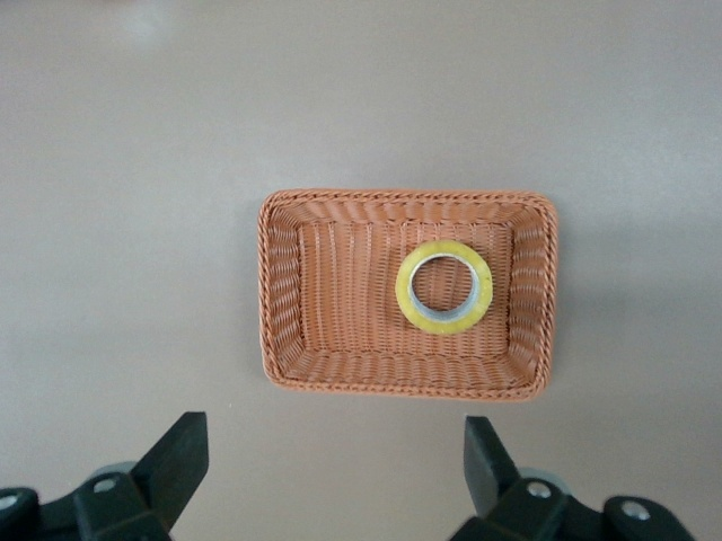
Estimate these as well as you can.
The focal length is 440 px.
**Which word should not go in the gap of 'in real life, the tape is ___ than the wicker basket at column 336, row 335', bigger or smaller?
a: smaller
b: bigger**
b

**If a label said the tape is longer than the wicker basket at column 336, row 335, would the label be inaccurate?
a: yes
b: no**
a

